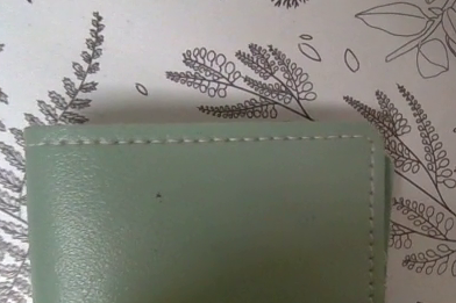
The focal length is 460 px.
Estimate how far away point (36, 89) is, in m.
0.098
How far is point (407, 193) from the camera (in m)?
0.114
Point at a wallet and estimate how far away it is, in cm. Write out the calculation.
Pixel: (234, 236)
Opposite edges: (34, 302), (384, 294)
Size in the image = √((384 − 34)² + (302 − 294)²) = 350 px
Physical size ≈ 7.0 cm
Distance from the camera = focal length × physical size ÷ size in the image = 460 × 7.0 ÷ 350 = 9.2 cm
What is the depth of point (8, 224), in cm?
10.0
